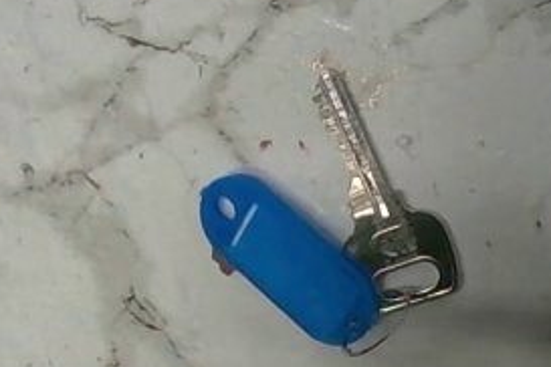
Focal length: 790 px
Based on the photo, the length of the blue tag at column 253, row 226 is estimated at 2.0 in.
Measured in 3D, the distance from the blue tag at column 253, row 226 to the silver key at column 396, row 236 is 1.3 in.
